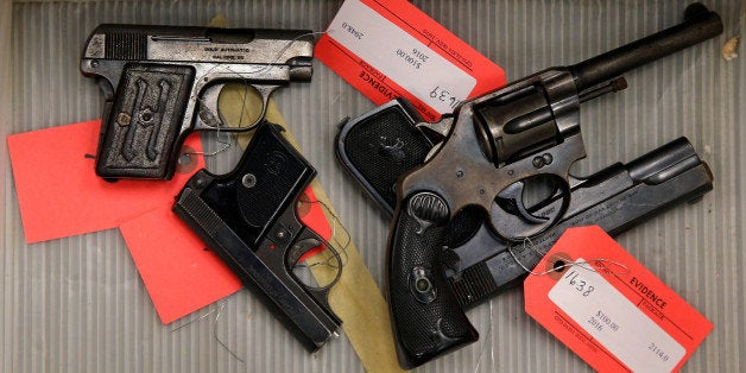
### how wide is the pistol trigger guard at pixel (x=329, y=261), more than 0.01 metres?
A. Yes
B. No
A.

### how wide is the red evidence tag at pixel (x=78, y=187), more than 0.08 metres?
A. Yes
B. No
B.

### how wide is the red paper card at pixel (x=191, y=260), more than 0.094 metres?
A. Yes
B. No
B.

